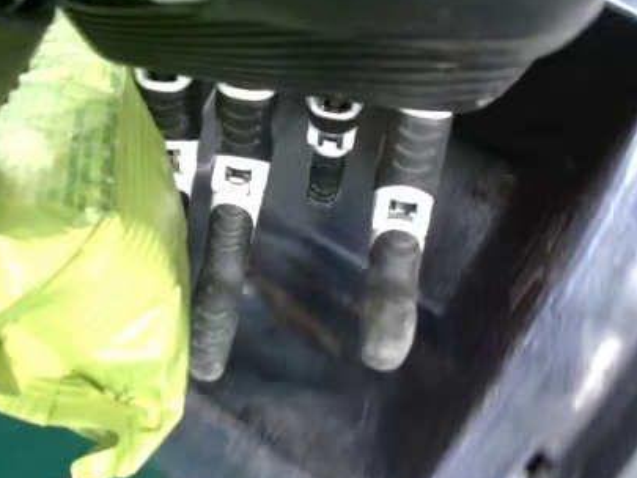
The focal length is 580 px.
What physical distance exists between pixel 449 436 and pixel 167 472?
10.4 centimetres

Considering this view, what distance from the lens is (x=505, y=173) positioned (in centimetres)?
44.2

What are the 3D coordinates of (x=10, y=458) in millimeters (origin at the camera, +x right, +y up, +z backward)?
(-106, -78, -173)

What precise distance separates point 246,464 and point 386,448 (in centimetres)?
7.0

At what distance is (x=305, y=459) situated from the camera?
19.5 cm

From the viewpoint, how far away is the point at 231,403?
8.24 inches

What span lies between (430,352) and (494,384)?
287 millimetres

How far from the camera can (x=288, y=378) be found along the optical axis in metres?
0.268

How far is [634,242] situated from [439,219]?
0.311 metres

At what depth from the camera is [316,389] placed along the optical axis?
0.269 meters

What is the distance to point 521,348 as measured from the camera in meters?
0.162

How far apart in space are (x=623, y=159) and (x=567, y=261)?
0.034m

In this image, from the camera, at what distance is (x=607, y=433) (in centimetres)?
14.3

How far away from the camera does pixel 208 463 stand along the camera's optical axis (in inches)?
7.67

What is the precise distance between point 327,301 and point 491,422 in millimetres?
283

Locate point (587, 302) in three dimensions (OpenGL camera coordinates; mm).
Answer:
(77, -19, -155)

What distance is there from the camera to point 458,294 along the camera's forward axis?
1.491 ft

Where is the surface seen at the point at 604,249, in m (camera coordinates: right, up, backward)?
(0.082, -0.004, -0.153)
